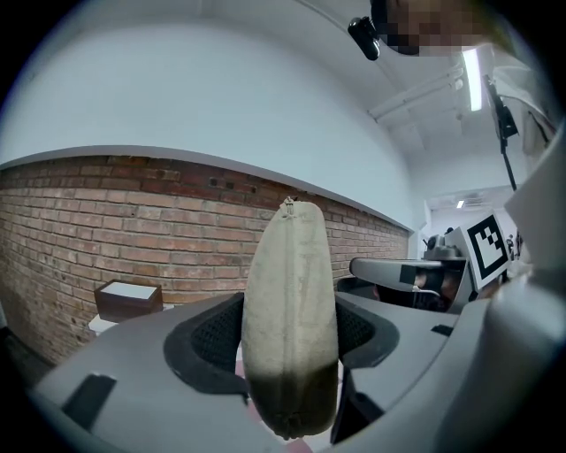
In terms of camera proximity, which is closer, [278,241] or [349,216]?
[278,241]

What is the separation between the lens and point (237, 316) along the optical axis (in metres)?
0.09

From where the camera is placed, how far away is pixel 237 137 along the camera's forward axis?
0.47m

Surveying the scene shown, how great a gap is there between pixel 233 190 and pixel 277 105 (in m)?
0.52

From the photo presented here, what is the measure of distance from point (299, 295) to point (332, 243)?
0.87m

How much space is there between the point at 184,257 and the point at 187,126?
0.53m

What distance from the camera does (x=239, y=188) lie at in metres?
0.61

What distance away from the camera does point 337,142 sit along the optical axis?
2.536 ft

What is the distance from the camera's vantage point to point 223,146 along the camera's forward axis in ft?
1.45

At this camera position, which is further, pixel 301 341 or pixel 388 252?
pixel 388 252

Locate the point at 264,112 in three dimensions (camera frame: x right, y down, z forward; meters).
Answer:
(-0.085, -0.569, 0.525)

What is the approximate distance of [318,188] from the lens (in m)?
0.69

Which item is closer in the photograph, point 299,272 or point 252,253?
point 299,272

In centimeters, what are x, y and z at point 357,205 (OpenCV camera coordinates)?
(56.4, -17.8, 91.5)

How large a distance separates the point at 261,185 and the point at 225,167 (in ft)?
0.65

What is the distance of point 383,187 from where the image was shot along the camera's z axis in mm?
1093

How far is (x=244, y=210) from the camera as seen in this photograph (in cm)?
62.0
